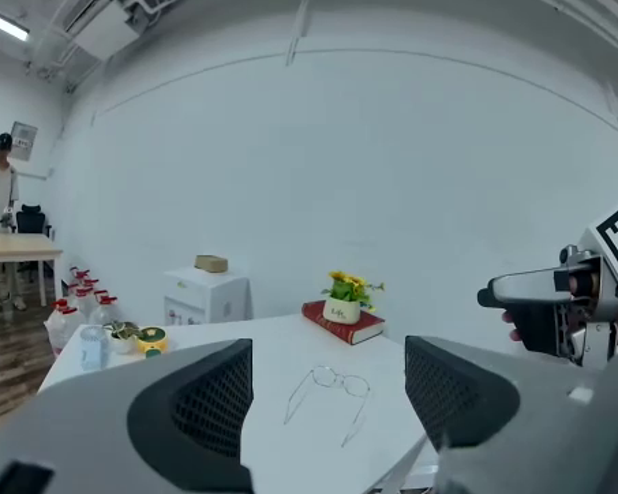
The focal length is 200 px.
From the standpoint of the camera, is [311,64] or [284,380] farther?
[311,64]

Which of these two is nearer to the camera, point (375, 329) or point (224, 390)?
point (224, 390)

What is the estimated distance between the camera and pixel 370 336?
2.219 feet

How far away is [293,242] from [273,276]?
0.210 metres

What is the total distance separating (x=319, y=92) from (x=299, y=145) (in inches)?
13.21

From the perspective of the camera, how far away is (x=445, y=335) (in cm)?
84.3

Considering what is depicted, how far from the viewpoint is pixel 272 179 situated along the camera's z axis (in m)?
1.044

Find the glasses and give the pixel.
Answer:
(341, 382)

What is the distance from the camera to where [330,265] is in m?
0.980

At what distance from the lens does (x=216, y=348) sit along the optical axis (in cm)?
8.4

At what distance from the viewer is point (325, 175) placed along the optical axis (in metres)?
0.965

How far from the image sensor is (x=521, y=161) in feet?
2.209

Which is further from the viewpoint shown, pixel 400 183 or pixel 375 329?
pixel 400 183

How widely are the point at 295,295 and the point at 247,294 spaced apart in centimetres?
27.5

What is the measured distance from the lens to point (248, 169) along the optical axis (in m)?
1.081

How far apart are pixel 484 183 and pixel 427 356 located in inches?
43.03

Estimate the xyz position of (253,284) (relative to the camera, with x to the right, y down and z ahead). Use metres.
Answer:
(-0.301, 0.202, 1.101)

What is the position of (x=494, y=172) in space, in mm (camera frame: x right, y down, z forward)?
(892, -355, 728)
